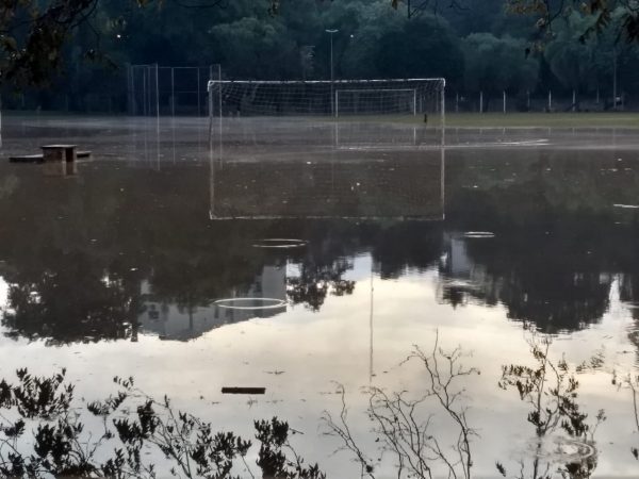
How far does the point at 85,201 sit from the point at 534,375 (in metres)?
12.3

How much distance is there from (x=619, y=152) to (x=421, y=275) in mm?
22627

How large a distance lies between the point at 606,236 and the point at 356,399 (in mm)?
8174

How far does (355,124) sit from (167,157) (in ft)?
114

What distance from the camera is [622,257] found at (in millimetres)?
12562

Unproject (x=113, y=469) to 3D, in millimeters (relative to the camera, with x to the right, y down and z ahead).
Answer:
(-948, 1061, 5543)

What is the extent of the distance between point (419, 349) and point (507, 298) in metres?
2.26

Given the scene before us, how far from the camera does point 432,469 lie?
552 centimetres

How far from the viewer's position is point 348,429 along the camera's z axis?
20.3 feet

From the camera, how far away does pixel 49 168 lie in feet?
85.6

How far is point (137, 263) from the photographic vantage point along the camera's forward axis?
1212cm

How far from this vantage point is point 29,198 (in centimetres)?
1908

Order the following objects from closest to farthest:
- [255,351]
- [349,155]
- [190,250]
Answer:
[255,351]
[190,250]
[349,155]

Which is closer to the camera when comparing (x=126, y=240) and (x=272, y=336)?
(x=272, y=336)

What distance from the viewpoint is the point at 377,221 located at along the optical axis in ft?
52.3

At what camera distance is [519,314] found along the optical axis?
371 inches

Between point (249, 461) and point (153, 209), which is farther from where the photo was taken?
point (153, 209)

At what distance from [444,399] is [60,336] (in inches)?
125

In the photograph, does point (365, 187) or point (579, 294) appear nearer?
point (579, 294)

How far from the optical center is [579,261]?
483 inches

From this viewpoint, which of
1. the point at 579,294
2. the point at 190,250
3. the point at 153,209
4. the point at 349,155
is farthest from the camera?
the point at 349,155

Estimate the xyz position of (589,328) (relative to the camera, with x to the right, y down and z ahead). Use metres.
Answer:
(2.00, 0.66, 8.94)

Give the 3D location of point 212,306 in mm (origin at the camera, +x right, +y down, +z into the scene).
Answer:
(-877, 545, 9867)
